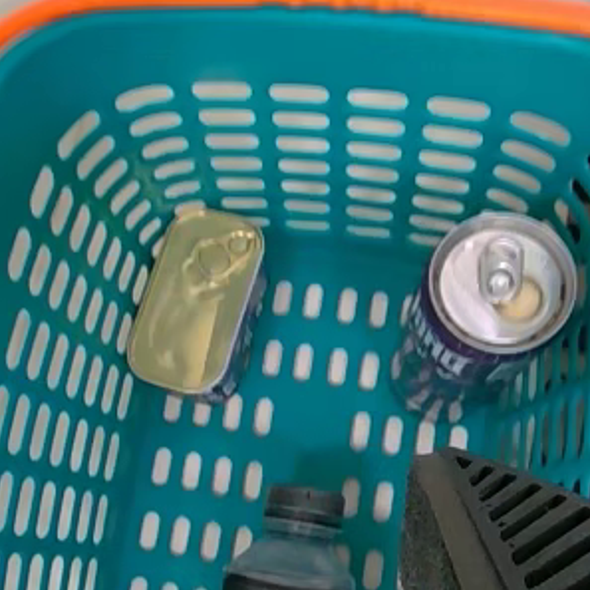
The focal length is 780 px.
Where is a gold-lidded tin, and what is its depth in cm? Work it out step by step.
Position in the image: (205, 291)
Endpoints: (177, 391), (225, 213)
Size in pixels = sqrt((225 - 177)**2 + (391 - 213)**2) = 184 px
Real size ~ 10.1 cm
Depth = focal length * real size / size in pixels = 780 * 10.1 / 184 = 42.8 cm
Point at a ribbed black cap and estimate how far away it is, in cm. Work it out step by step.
Position in the image: (291, 501)
Endpoints: (266, 499), (343, 510)
Size in pixels = sqrt((343 - 266)**2 + (510 - 499)**2) = 78 px
Real size ~ 3.8 cm
Depth = focal length * real size / size in pixels = 780 * 3.8 / 78 = 38.0 cm
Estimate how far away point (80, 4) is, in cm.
29.6
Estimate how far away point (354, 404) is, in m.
0.441
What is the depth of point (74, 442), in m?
0.383
